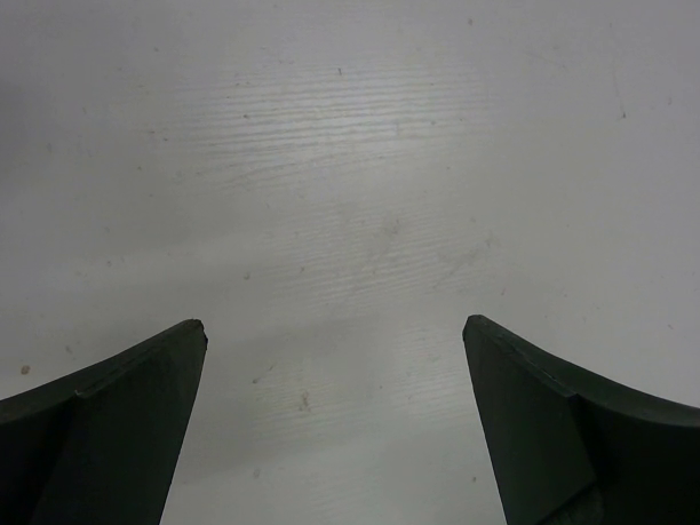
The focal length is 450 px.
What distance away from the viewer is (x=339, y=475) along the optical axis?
29.1 centimetres

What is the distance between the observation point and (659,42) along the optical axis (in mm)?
302

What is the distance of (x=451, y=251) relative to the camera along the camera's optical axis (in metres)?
0.288

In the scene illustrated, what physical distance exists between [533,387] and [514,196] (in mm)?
222

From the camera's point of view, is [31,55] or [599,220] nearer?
[31,55]

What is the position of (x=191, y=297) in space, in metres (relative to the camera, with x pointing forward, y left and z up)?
(0.257, 0.090, -0.020)

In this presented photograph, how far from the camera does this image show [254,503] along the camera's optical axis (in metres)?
0.281

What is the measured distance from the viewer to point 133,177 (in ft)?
0.796

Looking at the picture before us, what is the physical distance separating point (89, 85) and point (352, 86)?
0.459 feet

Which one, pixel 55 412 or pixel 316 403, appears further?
pixel 316 403

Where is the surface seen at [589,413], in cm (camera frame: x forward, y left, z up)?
(7.2, -3.9, -2.4)

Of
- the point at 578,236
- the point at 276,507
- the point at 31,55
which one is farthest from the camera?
the point at 578,236

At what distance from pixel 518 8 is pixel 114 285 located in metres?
0.290

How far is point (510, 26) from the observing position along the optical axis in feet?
0.911

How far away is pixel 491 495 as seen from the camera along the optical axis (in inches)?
12.58

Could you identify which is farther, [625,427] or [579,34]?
[579,34]

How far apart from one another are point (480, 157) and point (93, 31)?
0.226 meters

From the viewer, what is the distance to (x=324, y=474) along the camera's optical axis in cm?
28.8

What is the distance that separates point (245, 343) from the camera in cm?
26.7

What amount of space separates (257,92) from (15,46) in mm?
119

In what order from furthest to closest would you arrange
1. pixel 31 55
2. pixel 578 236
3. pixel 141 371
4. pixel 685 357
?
pixel 685 357
pixel 578 236
pixel 31 55
pixel 141 371

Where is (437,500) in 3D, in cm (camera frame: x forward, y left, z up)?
(31.0, -6.1, -16.5)

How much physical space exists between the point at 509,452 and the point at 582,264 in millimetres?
240
